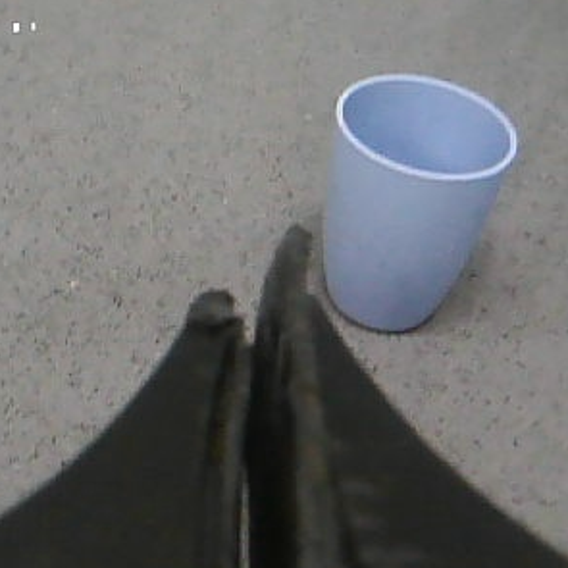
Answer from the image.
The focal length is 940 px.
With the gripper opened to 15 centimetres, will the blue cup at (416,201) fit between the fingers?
yes
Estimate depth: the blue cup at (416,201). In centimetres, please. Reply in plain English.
The blue cup at (416,201) appears at a camera distance of 38.2 centimetres.
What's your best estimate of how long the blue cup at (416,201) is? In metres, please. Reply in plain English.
The estimate for the length of the blue cup at (416,201) is 0.119 metres.
